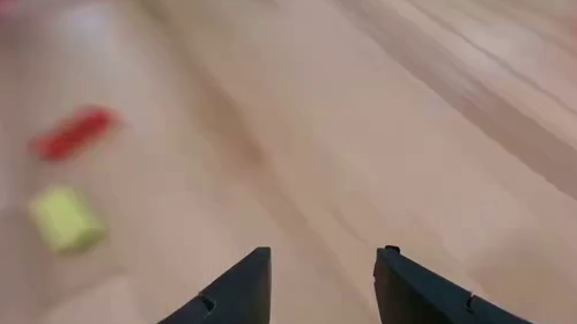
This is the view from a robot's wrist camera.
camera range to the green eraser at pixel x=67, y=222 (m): 0.205
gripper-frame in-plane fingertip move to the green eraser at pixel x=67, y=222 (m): left 0.134, down 0.029
